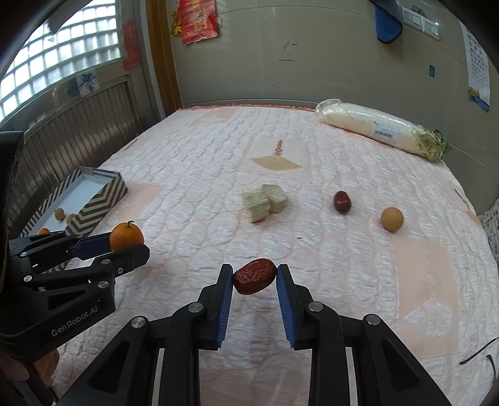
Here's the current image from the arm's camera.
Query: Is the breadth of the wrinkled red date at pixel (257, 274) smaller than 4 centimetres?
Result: Yes.
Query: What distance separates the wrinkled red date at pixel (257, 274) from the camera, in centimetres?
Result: Around 11.5 centimetres.
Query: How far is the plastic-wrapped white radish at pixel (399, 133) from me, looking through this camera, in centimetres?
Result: Around 27.8 centimetres.
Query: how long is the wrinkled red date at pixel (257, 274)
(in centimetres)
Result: Around 2.8 centimetres.
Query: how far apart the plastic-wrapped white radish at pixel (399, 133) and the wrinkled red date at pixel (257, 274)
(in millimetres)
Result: Around 408 millimetres.
